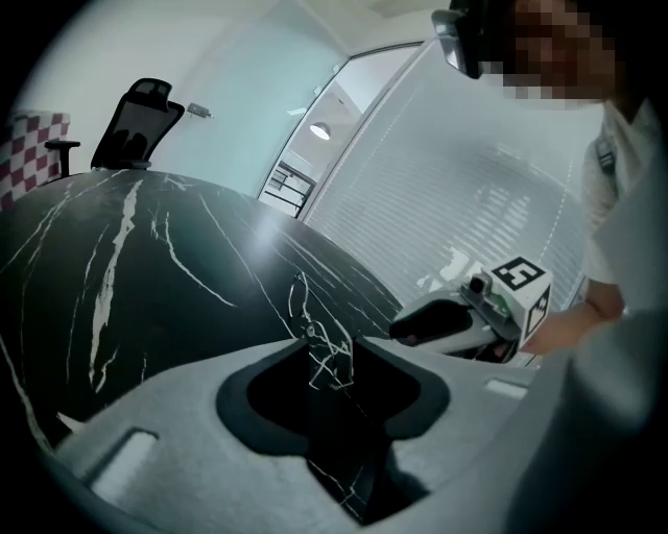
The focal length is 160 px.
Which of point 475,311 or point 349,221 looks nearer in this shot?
point 475,311

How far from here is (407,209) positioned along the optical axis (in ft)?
1.739

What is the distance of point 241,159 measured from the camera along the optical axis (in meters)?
1.141

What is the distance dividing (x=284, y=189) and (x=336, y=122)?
237.4 cm

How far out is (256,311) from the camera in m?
0.152

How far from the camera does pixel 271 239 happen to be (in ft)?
1.040

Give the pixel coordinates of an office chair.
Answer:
(130, 120)

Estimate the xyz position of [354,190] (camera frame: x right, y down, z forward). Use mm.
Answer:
(90, -346, 687)

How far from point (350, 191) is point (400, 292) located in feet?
1.652

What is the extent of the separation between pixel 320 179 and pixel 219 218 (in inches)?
26.99

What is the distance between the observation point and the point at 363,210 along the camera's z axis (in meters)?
0.645

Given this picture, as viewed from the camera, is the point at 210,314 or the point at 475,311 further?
the point at 475,311

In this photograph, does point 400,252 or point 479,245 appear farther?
point 400,252

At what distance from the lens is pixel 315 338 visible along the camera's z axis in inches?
6.53

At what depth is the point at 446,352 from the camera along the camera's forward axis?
11.7cm

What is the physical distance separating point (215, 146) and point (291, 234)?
4.489ft

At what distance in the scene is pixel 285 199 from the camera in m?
2.030

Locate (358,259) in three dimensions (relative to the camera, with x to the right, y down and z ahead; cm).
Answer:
(9.6, -2.2, 63.2)
